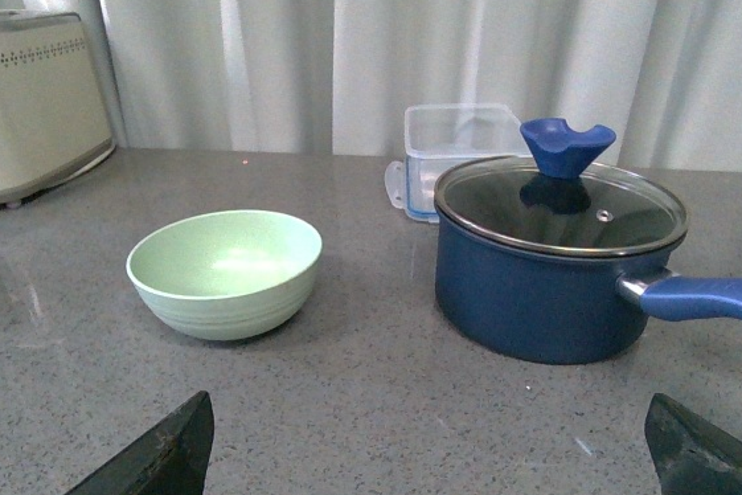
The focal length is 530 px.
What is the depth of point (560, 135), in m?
0.34
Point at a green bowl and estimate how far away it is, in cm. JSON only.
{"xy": [221, 275], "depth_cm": 41.5}
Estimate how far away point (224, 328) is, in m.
0.33
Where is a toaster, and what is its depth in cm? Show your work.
Position in the image: (29, 119)
Opposite edges: (33, 12), (33, 192)
Apparent span = 192 − 12 = 180 px
True span ≈ 19.4 cm
Depth = focal length × true span / apparent span = 530 × 19.4 / 180 = 57.1 cm
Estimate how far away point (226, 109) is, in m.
0.72
